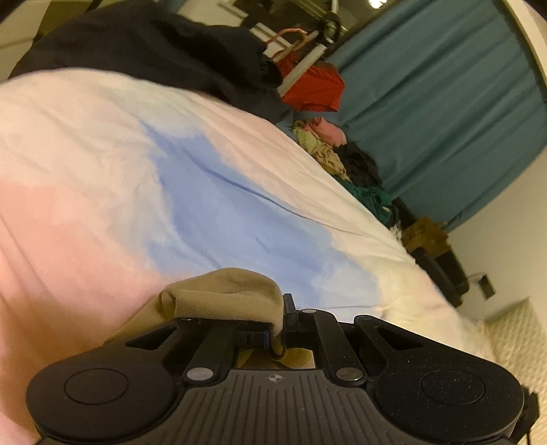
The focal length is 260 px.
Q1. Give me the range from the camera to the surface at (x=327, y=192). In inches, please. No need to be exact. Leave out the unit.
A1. 21

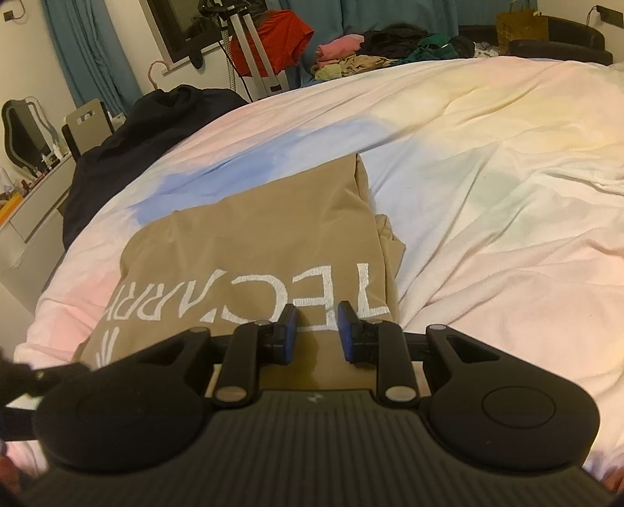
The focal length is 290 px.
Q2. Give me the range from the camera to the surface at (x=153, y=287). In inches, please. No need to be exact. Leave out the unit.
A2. 7

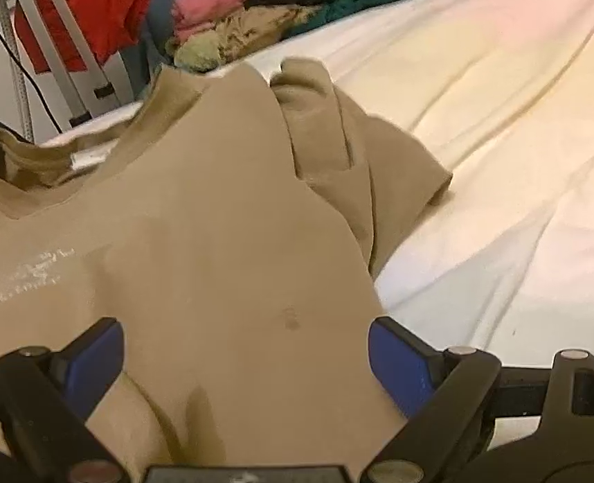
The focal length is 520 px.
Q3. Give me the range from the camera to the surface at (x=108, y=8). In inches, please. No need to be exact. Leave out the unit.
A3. 40

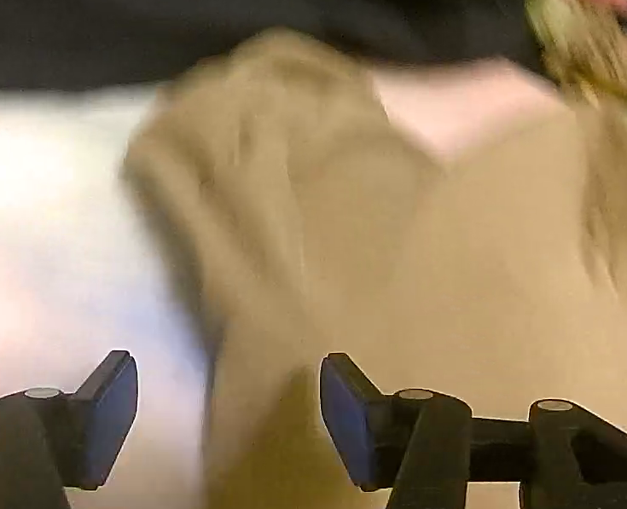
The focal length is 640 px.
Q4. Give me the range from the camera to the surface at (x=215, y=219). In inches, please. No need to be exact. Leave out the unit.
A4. 7

